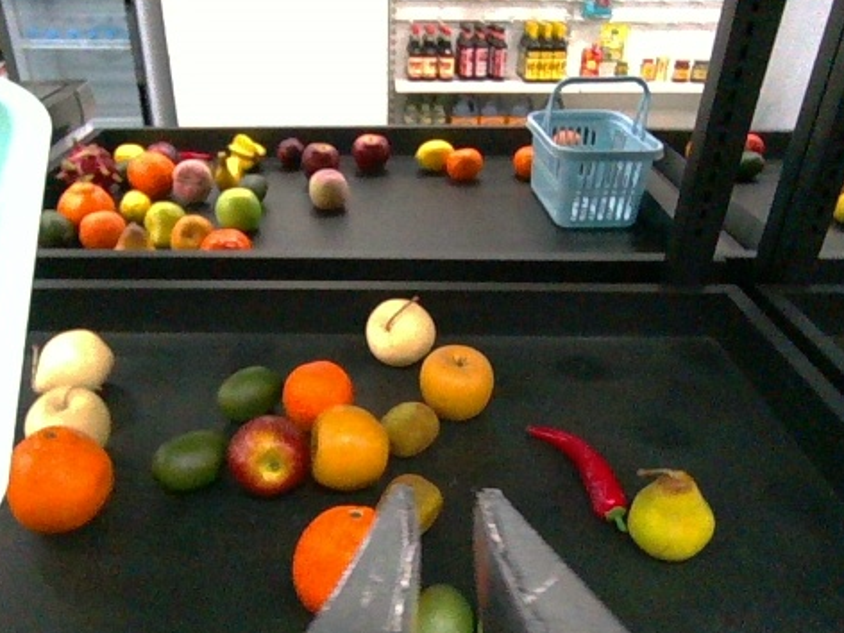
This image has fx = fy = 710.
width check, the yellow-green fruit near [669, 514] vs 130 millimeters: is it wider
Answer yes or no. no
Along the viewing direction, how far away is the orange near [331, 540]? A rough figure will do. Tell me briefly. Roughly 582 millimeters from the viewpoint.
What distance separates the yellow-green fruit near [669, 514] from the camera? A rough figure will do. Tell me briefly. Depth: 644 millimeters.
